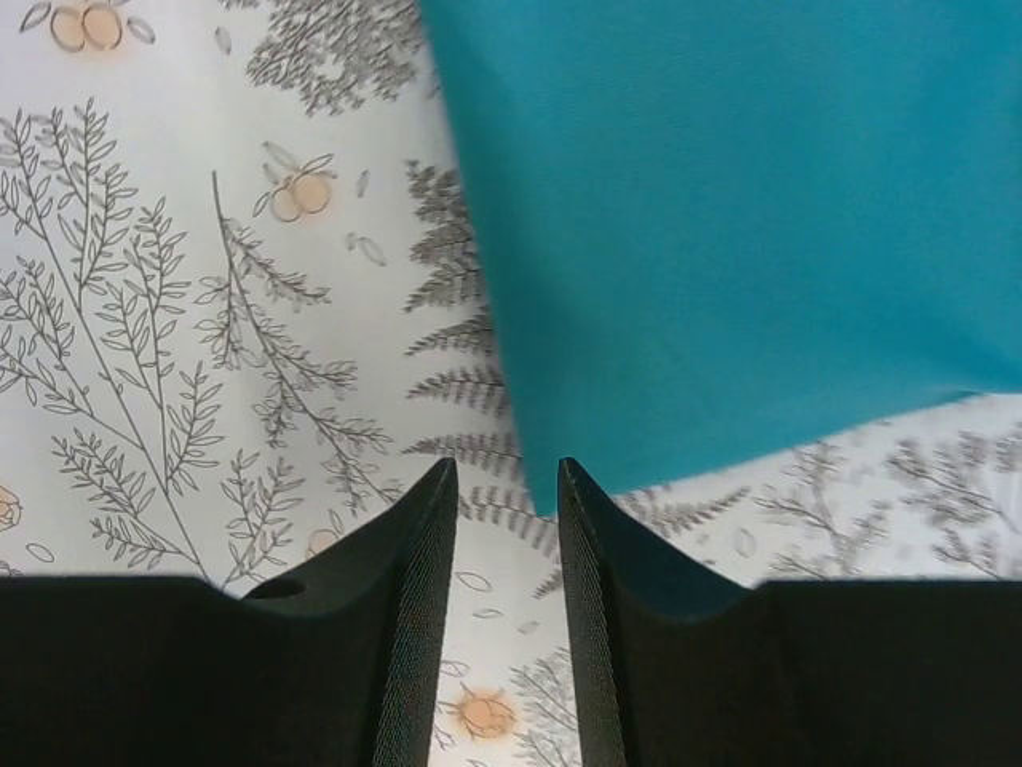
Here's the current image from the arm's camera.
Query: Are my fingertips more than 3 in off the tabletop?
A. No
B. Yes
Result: A. No
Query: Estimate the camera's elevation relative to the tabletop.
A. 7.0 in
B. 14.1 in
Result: A. 7.0 in
